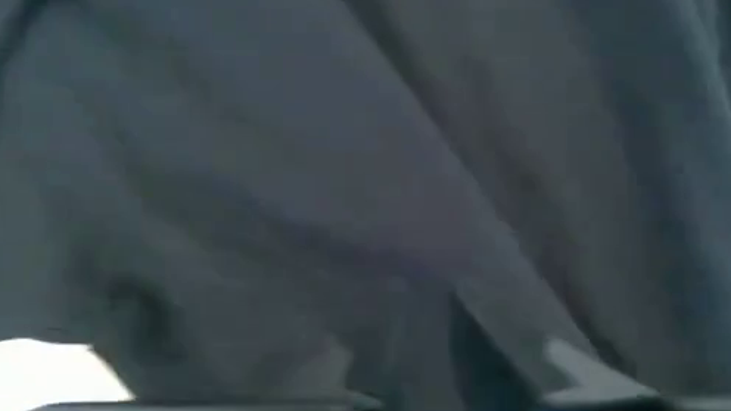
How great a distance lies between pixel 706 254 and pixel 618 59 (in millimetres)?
73

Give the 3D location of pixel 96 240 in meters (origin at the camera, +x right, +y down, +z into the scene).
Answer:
(-0.083, 0.011, 0.149)

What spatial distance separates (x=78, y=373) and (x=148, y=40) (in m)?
0.107

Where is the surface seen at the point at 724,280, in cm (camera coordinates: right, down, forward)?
(12.2, 2.6, 15.7)

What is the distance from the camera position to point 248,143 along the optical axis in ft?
0.505

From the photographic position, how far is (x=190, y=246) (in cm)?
15.2

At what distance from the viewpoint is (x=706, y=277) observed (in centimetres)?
15.7

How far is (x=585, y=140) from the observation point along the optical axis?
164mm

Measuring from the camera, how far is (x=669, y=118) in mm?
162

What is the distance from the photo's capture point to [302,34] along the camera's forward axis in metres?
0.157

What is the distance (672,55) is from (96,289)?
205mm

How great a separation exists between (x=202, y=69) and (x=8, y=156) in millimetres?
65

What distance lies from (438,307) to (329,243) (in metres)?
0.040

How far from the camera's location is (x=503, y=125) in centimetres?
16.0

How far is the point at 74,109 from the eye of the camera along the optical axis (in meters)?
0.153

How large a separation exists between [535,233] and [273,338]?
0.092 meters

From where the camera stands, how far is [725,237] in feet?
0.520

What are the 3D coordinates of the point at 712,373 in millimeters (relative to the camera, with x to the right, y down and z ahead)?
(117, 56, 153)
